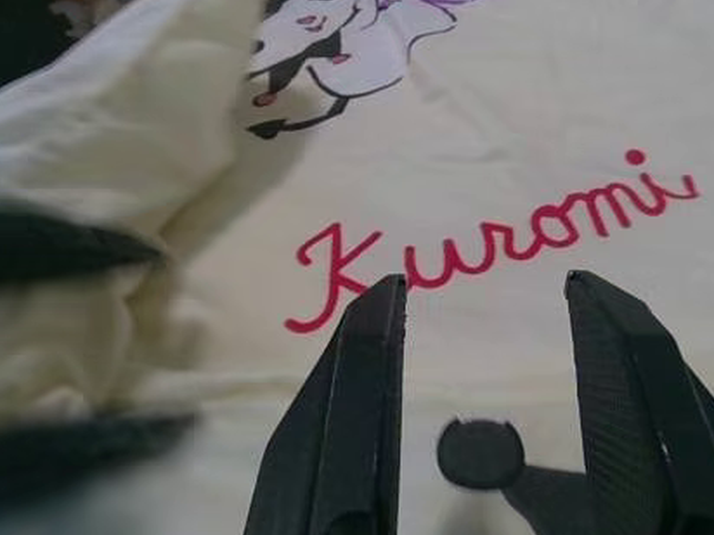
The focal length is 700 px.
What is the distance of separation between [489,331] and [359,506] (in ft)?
0.400

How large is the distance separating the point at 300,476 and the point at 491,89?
225 millimetres

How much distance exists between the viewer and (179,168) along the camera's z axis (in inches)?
9.29

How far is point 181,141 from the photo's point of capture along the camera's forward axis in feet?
0.770

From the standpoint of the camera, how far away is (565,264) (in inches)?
7.84

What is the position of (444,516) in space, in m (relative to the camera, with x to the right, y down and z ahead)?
(0.018, 0.049, 0.143)

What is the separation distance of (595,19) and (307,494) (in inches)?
10.93

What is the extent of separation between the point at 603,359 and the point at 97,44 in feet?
0.654

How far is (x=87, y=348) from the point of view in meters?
0.193

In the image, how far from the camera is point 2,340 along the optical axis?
17.7cm

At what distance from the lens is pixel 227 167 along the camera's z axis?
0.273 m

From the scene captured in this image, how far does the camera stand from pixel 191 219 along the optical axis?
9.99 inches

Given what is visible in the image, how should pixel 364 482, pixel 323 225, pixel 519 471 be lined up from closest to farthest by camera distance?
pixel 364 482, pixel 519 471, pixel 323 225

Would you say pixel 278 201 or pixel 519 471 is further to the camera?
pixel 278 201

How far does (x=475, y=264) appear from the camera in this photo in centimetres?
20.7

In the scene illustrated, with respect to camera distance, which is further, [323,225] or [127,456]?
[323,225]

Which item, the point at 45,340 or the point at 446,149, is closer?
the point at 45,340

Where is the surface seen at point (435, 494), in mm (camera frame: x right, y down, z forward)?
(16, 46, 147)

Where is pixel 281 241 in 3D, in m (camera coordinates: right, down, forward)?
(-0.024, -0.009, 0.234)

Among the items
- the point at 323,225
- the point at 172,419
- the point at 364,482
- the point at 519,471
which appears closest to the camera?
the point at 364,482

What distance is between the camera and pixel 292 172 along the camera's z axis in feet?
0.856

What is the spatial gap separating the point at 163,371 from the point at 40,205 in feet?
0.182
